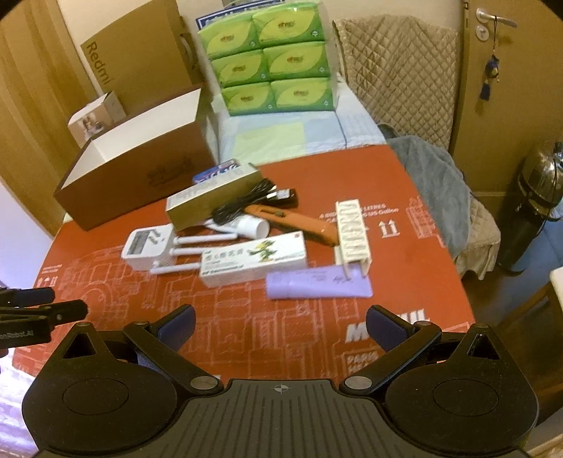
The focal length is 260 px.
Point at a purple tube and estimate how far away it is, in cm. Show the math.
Position in the image: (319, 282)
Opposite edges: (265, 282), (369, 280)
Span in the image = √((369 − 265)² + (282 − 280)²) = 104 px
Real span ≈ 11.1 cm
Distance = focal length × real span / span in the image = 260 × 11.1 / 104 = 27.8 cm
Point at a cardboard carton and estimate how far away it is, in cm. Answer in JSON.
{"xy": [147, 158], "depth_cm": 38.3}
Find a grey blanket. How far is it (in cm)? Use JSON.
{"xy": [442, 188], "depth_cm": 64.2}
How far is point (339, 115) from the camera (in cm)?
50.5
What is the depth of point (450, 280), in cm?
25.0
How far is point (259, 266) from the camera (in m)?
0.289
